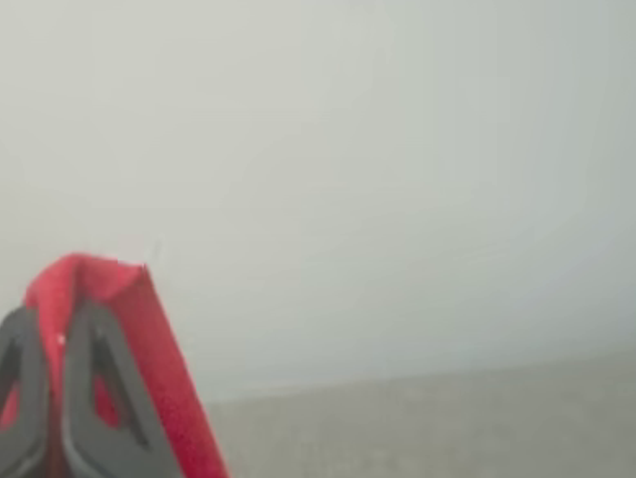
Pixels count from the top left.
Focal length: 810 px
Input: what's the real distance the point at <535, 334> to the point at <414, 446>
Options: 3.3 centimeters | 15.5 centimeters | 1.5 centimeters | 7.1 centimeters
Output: 15.5 centimeters
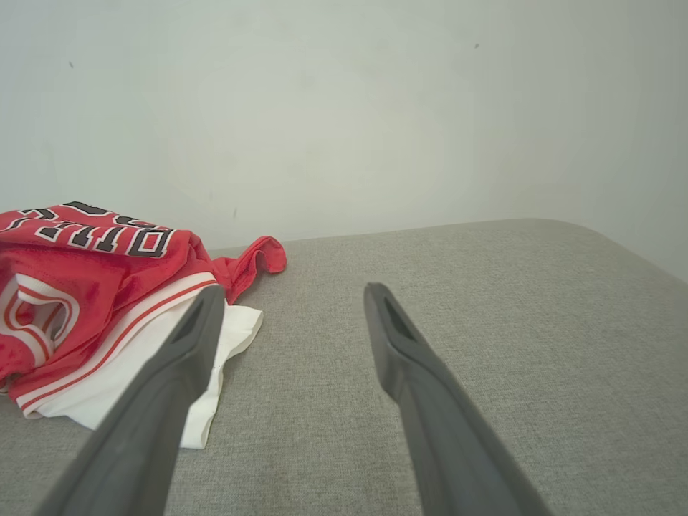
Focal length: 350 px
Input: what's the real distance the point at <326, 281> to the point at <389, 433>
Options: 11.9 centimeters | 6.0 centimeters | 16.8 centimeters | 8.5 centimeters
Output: 16.8 centimeters
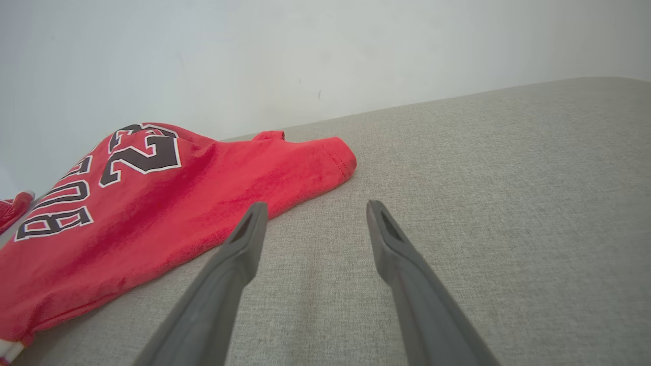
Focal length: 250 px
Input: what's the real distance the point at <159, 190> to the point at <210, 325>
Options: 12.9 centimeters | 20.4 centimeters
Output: 20.4 centimeters
